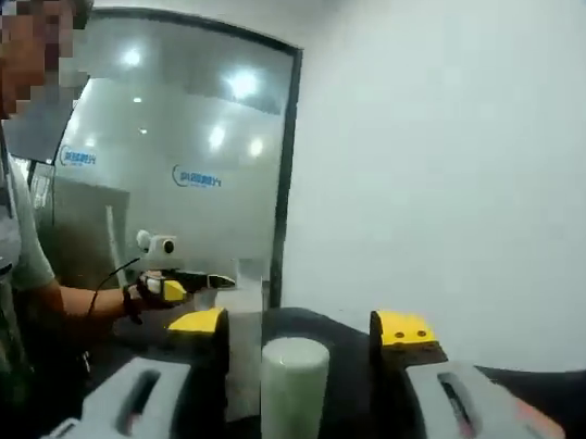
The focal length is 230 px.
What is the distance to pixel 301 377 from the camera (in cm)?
15.4

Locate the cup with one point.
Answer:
(291,400)

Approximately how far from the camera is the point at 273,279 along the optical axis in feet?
3.773

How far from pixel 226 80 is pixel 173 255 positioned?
1.099 m

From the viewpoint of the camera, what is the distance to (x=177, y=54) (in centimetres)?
93.1

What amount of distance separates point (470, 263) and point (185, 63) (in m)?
1.495

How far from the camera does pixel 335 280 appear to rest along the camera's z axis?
0.782 m

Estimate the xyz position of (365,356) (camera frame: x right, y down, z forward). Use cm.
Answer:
(16.8, 33.1, 45.6)

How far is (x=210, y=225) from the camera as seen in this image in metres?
1.026

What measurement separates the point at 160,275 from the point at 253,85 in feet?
3.925

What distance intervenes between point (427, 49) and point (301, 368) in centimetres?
83.4

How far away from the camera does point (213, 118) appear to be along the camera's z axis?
3.419 ft

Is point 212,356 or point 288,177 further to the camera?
point 288,177

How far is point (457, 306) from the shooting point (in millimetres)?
389

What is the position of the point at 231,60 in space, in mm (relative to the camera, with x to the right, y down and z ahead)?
(-381, -934, 1087)

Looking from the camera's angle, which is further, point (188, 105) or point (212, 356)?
point (188, 105)

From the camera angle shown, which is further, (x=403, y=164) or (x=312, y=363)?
(x=403, y=164)

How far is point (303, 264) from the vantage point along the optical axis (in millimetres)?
975
